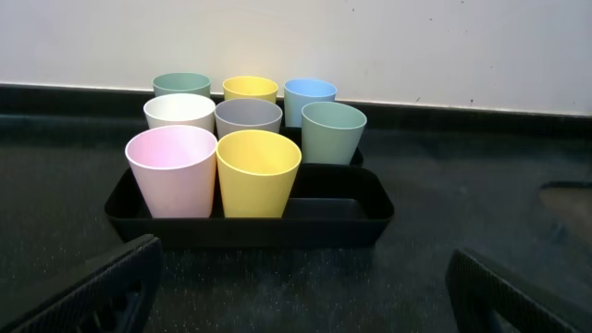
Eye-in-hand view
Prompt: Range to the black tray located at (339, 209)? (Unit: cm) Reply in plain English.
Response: In this image, the depth of the black tray located at (339, 209) is roughly 35.1 cm.

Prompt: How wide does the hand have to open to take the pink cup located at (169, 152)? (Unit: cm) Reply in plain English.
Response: The true width of the pink cup located at (169, 152) is 6.6 cm.

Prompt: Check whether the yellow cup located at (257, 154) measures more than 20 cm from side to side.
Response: no

